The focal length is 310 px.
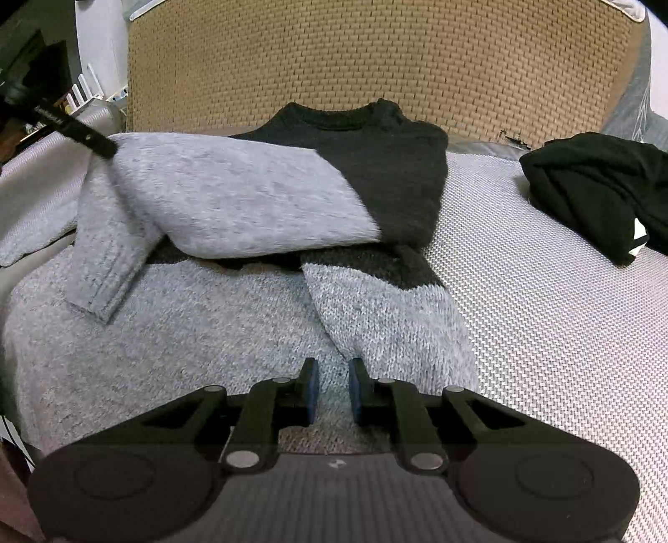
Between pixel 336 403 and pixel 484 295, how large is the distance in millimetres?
129

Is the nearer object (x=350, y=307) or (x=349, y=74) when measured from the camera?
(x=350, y=307)

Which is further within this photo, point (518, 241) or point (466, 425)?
point (518, 241)

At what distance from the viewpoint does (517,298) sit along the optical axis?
0.636ft

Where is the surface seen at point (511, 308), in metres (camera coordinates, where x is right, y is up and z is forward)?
(0.119, -0.009, 0.188)

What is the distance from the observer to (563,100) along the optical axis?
316 millimetres

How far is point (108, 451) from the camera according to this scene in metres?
0.047

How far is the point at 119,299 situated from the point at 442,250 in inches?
10.80

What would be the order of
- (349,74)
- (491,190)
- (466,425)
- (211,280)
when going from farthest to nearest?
(349,74), (491,190), (211,280), (466,425)

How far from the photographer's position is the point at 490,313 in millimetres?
187

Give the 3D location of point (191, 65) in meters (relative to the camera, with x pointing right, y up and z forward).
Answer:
(-0.306, 0.481, 0.460)

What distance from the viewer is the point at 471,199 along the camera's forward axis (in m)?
0.295

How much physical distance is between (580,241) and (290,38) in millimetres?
534

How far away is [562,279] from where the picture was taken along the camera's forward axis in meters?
0.202

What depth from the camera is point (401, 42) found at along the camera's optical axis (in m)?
0.357

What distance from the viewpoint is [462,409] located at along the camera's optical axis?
7.4 centimetres

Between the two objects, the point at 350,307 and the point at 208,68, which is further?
the point at 208,68

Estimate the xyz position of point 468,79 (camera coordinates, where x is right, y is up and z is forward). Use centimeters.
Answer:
(20.1, 33.1, 35.9)

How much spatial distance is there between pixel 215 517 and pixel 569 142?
43.3 centimetres

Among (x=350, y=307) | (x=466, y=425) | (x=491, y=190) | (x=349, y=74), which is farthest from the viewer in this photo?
(x=349, y=74)

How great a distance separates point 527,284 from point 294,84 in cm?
48.8

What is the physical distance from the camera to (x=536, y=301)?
0.190 metres

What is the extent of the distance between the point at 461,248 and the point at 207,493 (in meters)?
0.240
